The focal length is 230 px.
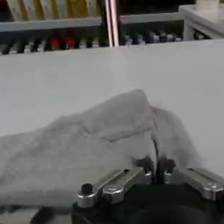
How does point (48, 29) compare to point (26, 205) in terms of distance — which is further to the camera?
point (48, 29)

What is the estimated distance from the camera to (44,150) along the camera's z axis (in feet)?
0.85

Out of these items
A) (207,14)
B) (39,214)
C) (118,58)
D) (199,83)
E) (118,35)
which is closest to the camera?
(39,214)

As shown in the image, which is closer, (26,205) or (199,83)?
(26,205)

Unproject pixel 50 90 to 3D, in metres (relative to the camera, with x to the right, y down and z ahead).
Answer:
(-0.096, -0.034, 0.396)

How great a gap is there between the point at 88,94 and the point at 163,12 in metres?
1.03

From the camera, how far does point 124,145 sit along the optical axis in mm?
249

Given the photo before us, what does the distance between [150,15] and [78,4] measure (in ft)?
1.23

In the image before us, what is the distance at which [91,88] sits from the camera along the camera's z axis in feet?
1.29

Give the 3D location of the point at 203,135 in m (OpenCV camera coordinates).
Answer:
(0.108, 0.028, 0.262)

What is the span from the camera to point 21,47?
139.9 cm

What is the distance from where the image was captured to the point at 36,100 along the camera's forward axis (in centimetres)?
37.2

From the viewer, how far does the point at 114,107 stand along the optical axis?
288 mm

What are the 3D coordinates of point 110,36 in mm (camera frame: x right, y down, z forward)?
(-7, -371, 1168)

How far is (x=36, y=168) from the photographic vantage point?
0.24 metres

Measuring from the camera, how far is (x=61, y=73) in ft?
1.49

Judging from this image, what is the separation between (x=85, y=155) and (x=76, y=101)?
132 millimetres

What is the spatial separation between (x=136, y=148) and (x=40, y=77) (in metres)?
0.28

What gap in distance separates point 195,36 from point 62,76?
112.2cm

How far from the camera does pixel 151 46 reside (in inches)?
21.95

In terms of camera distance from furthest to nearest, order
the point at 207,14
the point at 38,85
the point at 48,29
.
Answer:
the point at 48,29, the point at 207,14, the point at 38,85

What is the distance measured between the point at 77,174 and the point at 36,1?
3.926 ft

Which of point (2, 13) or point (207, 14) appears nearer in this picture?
point (207, 14)
